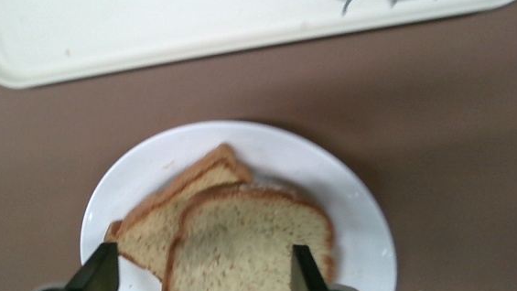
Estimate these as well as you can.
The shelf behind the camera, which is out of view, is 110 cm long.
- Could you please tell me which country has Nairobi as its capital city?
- Kenya
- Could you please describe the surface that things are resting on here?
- They are resting on a plain brown surface.
- Current distance from fingertips to the white plate seen at (339, 193)? Answer in a sentence.
- The gap between the jaw tips and the white plate seen at (339, 193) is about 4.1in.
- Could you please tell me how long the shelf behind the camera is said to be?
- The shelf behind the camera is said to be 110 cm long.
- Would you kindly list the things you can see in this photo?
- Slices of bread or cake, plate, tray, dark gripper fingers
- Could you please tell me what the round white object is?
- The round white object is a plate.
